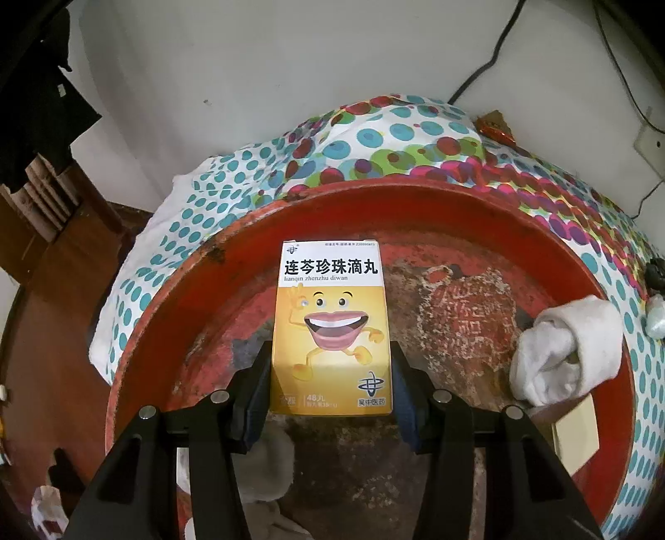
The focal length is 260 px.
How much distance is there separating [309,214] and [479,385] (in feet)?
0.46

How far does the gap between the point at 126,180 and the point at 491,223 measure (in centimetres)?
122.9

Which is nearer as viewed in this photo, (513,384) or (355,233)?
(513,384)

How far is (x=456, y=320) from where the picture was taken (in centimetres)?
13.9

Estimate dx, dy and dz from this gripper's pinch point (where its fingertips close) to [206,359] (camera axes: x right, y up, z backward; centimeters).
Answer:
(-7.3, -1.1, -0.4)

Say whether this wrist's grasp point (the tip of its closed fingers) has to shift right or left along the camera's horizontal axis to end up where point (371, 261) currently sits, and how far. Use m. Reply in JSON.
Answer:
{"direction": "right", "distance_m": 0.020}

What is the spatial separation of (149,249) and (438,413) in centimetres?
47.9

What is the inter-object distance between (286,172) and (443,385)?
27.6 cm

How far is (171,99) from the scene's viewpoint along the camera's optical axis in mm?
379

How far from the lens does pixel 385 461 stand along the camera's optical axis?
4.10 inches

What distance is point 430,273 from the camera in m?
0.15

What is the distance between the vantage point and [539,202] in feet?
0.63

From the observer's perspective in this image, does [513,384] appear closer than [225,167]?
Yes

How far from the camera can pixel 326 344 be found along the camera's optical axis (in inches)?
4.16

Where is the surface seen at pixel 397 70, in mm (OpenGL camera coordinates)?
(86, 278, -243)

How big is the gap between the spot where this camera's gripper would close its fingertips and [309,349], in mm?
28

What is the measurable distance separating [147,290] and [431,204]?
332 millimetres

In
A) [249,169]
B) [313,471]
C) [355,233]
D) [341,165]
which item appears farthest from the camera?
[249,169]

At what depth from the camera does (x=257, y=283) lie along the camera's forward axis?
152 mm

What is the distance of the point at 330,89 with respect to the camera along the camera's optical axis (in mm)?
303

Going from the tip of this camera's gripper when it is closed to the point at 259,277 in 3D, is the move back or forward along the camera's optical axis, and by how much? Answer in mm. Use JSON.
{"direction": "forward", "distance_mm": 21}

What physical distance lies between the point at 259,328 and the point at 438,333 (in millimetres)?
103

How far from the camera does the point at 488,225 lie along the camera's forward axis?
0.478ft

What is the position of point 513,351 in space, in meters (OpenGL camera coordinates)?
(0.114, -0.043, -0.126)

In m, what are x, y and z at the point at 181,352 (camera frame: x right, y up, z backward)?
(-0.089, -0.041, -0.129)

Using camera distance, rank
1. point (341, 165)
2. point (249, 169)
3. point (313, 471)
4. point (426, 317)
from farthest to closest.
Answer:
point (249, 169) > point (341, 165) > point (426, 317) > point (313, 471)

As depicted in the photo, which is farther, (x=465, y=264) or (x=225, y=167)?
(x=225, y=167)
